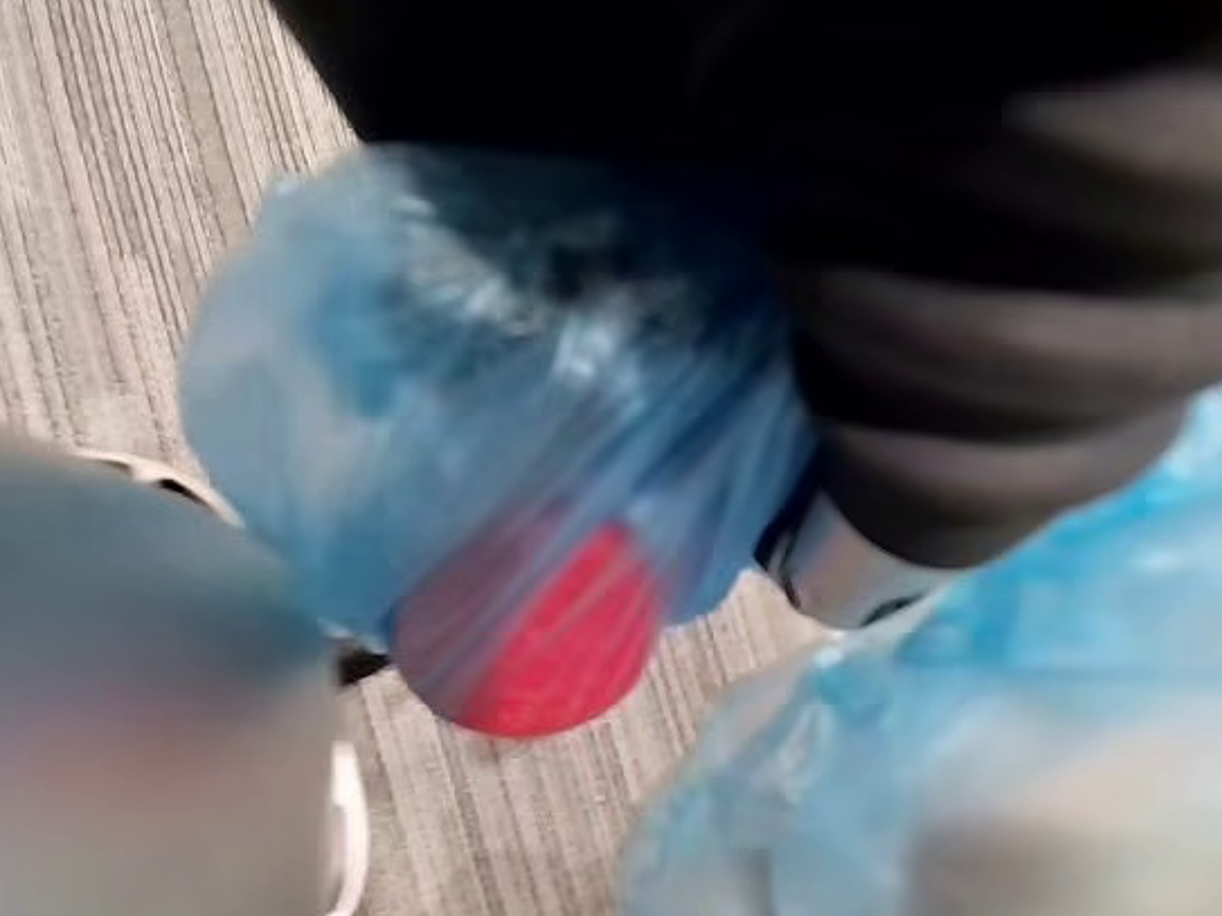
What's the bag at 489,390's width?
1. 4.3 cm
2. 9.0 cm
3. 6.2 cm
3.
